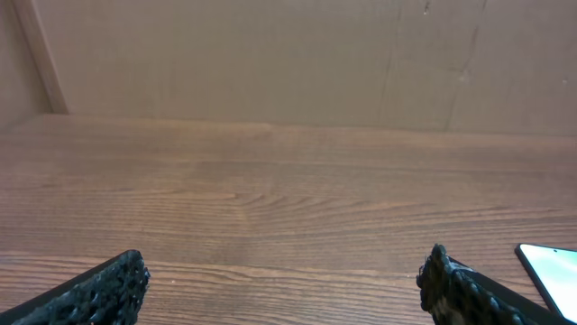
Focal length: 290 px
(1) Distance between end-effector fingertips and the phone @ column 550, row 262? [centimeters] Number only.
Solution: 35.4
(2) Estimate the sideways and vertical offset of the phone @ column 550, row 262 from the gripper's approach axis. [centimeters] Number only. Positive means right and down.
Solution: [27.5, 15.6]
